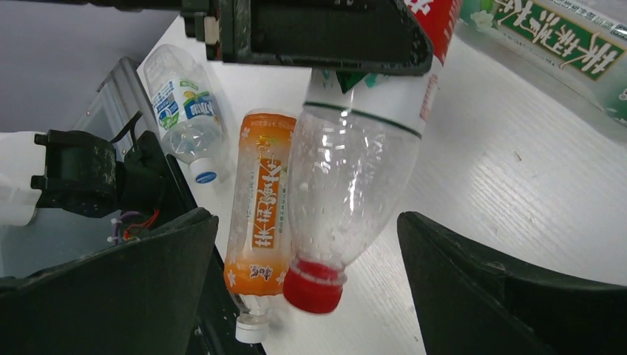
distance from camera to the red cap	16 cm
distance from the bottle at (179, 90) to the red cap at (314, 281)	32 cm
depth at the bottle at (179, 90)	39 cm
